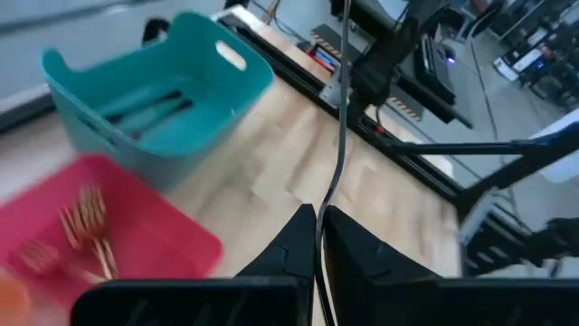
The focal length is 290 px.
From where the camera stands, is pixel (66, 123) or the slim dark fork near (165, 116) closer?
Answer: pixel (66, 123)
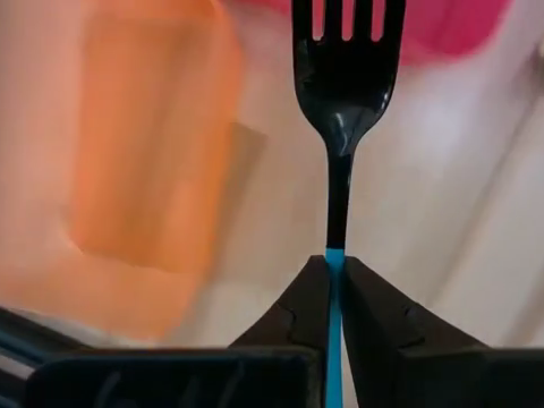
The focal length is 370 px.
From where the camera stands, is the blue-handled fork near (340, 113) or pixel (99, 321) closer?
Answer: the blue-handled fork near (340, 113)
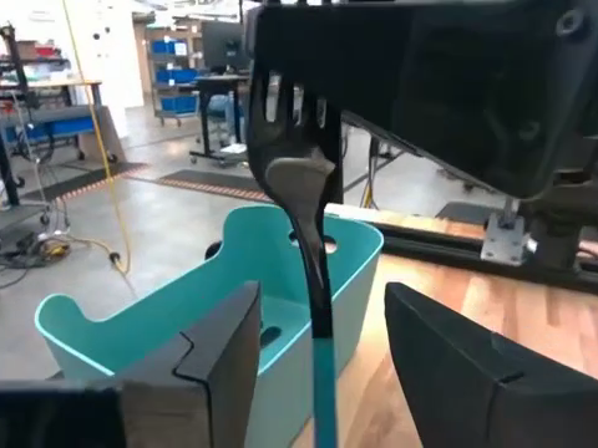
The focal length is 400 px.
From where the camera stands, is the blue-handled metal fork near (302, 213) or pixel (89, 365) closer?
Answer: the blue-handled metal fork near (302, 213)
